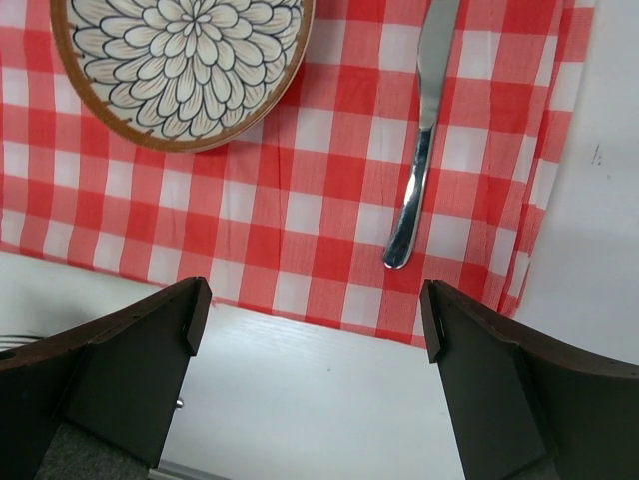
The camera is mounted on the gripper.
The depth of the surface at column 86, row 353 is 3 inches.
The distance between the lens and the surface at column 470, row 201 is 11 inches.
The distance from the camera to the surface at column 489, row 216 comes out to 11 inches.
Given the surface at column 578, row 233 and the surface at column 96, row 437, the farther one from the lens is the surface at column 578, row 233.
